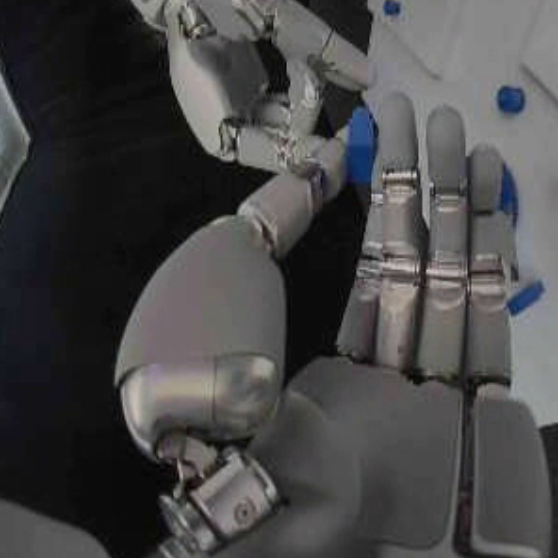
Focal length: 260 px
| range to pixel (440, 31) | 5.2 inches. |
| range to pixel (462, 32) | 4.6 inches. |
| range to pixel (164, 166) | 41.8 inches. |
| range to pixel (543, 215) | 3.9 inches. |
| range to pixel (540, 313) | 4.6 inches. |
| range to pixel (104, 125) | 50.1 inches. |
